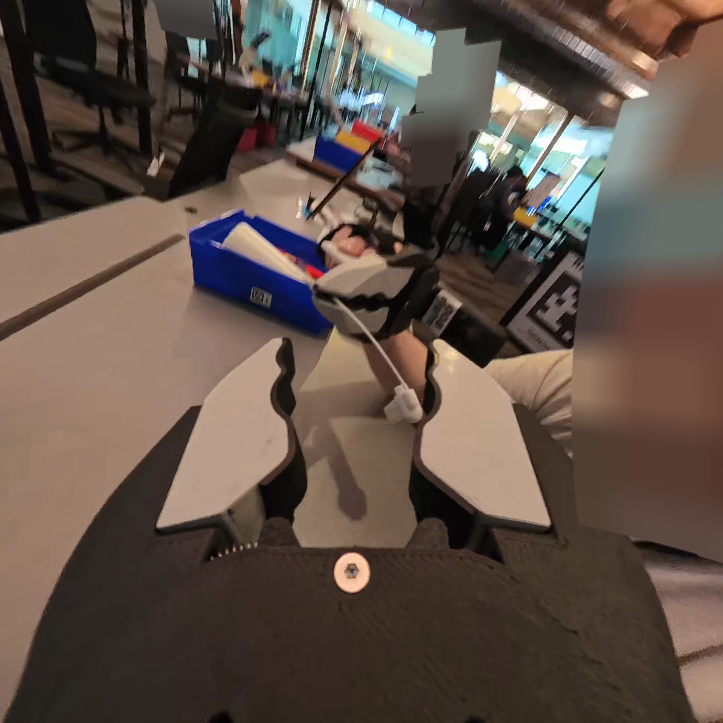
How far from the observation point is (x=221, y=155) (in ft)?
4.00

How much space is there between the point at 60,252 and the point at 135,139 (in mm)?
3453

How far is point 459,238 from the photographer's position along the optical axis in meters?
4.87

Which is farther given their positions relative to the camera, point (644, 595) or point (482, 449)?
point (482, 449)

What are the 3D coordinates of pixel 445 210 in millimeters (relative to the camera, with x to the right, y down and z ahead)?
(566, -1014, 2040)

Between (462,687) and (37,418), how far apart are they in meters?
0.46

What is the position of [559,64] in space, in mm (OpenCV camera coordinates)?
(3026, -4544, 4648)

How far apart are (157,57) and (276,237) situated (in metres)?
5.32

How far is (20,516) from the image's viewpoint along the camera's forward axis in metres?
0.27

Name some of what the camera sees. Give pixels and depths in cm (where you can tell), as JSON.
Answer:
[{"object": "cord", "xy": [389, 363]}, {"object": "grey table", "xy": [98, 371], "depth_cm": 38.7}, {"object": "black-and-white marker board", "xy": [548, 313], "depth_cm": 84.6}, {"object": "blue bin", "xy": [250, 273], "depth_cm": 55.2}]

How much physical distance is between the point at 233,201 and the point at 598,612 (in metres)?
1.25

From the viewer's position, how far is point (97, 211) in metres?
0.64

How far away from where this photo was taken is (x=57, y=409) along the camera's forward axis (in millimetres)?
338

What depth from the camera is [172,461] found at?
7.2 centimetres

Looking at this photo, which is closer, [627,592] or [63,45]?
[627,592]

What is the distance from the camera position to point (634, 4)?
11.813 feet

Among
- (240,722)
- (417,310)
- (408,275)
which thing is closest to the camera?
(240,722)

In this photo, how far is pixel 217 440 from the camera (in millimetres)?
77
